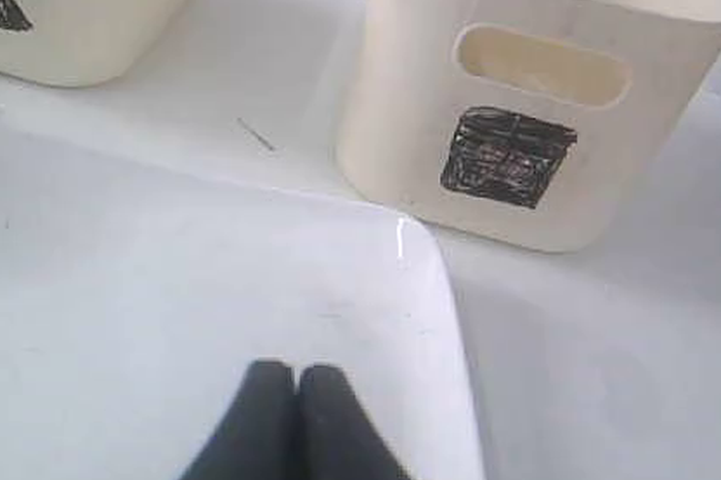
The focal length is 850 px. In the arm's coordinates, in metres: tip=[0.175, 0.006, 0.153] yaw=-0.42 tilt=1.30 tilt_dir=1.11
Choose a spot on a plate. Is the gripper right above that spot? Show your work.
Plate: pixel (92, 333)
Going straight down, the gripper lands: below the picture
Gap right in the picture ≈ -0.048 m
Gap up in the picture ≈ 0.124 m
Picture right, in the arm's axes = (cos(yaw), sin(yaw)) = (cos(-0.42), sin(-0.42)) = (0.913, -0.408)
Picture up, in the arm's axes = (-sin(yaw), cos(yaw)) = (0.408, 0.913)
Move = gap right × picture right + gap up × picture up = -0.048 × (0.913, -0.408) + 0.124 × (0.408, 0.913) = (0.007, 0.133) m
Target = tip + move = (0.175, 0.006) + (0.007, 0.133) = (0.182, 0.139) m
Length of the move = √(0.007² + 0.133²) = 0.133 m
Lined up (within 0.02 m)? 0.133 ≥ 0.02, so no
